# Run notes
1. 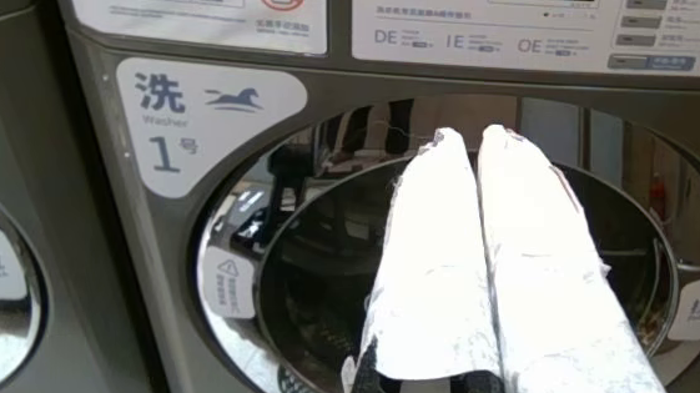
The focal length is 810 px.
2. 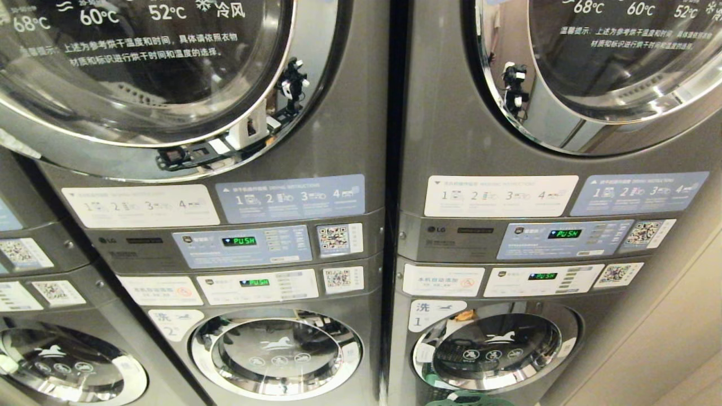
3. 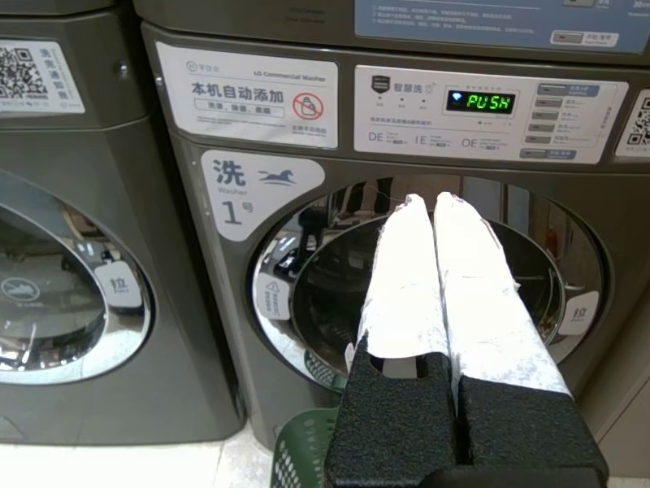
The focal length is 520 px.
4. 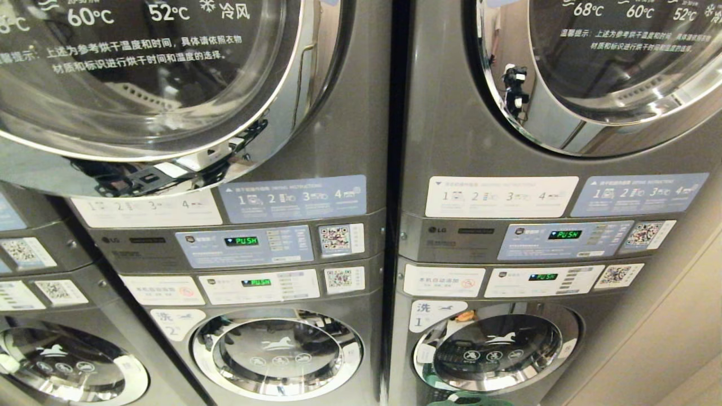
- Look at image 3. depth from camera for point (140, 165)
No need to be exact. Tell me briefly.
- The camera is 705mm from point (140, 165).
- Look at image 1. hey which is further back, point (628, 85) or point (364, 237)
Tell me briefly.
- Point (364, 237), I'd say.
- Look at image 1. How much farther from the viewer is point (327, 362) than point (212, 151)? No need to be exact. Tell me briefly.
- Looks like 196mm.
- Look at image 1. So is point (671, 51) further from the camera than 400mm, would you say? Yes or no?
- Yes.
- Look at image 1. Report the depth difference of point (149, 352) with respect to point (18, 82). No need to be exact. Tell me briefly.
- 326mm behind.
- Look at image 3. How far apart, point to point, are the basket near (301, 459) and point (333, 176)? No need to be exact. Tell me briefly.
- Estimated: 614mm.
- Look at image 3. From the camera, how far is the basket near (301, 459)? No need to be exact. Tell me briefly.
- That's 1002mm.
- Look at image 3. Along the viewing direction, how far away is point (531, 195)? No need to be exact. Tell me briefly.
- Its depth is about 618mm.
